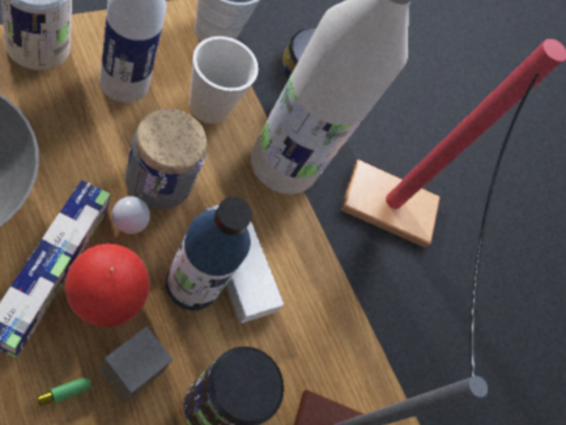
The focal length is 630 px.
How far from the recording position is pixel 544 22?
107.0cm

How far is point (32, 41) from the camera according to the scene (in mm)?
681

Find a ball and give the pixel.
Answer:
(131, 215)

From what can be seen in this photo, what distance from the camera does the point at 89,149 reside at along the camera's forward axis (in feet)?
2.33

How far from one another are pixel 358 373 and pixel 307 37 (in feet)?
1.43

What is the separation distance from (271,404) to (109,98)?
0.42 metres

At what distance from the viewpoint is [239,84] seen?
76.3 cm

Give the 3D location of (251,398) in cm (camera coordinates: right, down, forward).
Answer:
(-2.6, 15.3, 52.7)

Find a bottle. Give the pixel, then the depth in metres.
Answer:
(336, 83), 0.585 metres

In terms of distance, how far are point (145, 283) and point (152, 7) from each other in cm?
27.5

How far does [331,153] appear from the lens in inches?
27.44

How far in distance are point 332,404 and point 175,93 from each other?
40.9 cm

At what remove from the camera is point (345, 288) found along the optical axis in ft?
2.43

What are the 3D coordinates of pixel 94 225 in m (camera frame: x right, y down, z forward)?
(-0.197, 0.014, 0.653)

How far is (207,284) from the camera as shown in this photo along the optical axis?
0.60 meters

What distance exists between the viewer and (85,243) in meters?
0.65

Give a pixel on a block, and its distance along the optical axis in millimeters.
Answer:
(135, 364), 570 millimeters
